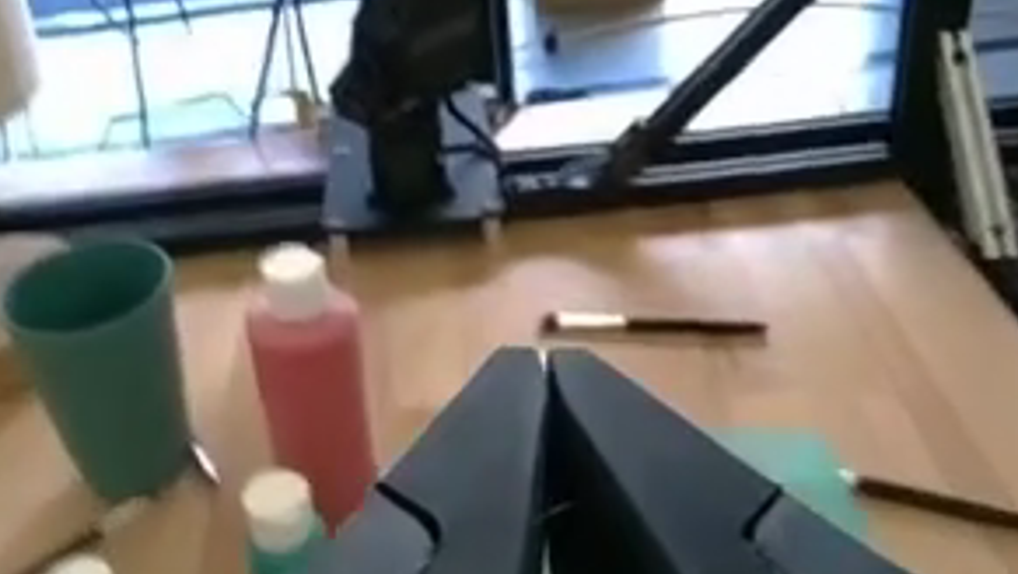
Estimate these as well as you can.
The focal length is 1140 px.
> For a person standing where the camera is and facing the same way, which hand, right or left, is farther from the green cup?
right
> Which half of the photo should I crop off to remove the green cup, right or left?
left
